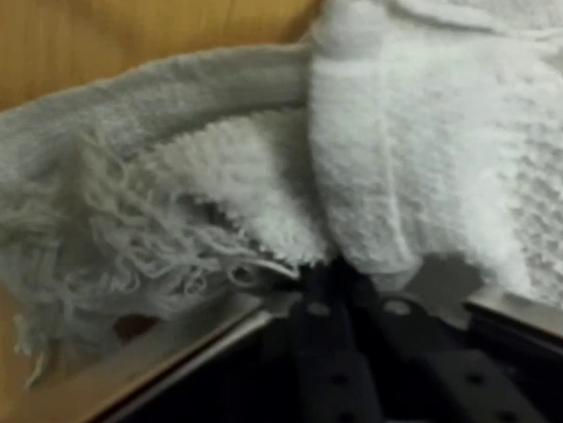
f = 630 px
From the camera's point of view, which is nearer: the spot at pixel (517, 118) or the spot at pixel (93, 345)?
The spot at pixel (517, 118)

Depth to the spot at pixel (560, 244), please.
~150 mm

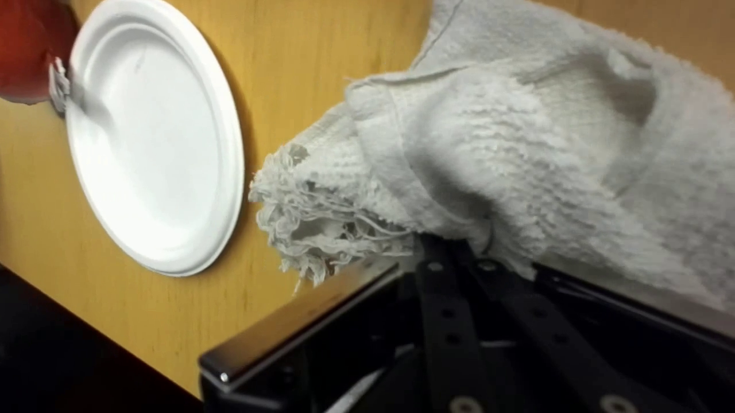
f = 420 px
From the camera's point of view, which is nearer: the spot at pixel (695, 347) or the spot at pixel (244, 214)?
The spot at pixel (695, 347)

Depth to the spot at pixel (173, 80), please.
~255 mm

